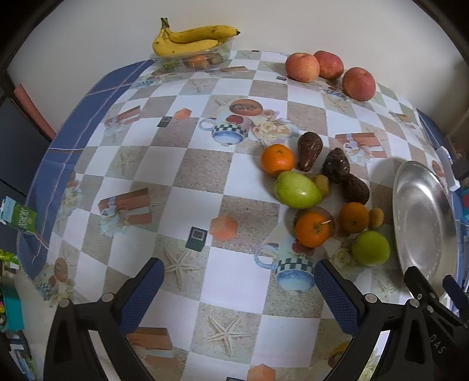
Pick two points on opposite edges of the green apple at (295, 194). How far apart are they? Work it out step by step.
Real size ≈ 3.6 cm
Opposite edges: (290, 207), (305, 175)
Size in pixels = sqrt((305 - 290)^2 + (207 - 175)^2) = 35 px
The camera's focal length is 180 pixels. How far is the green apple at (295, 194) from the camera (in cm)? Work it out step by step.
Distance from the camera = focal length * real size / size in pixels = 180 * 3.6 / 35 = 18.5 cm
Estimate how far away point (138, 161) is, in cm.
23.1
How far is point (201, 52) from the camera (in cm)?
26.9
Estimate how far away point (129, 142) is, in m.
0.246
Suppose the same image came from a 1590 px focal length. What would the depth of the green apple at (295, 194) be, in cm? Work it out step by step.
Distance from the camera = focal length * real size / size in pixels = 1590 * 3.6 / 35 = 163.5 cm
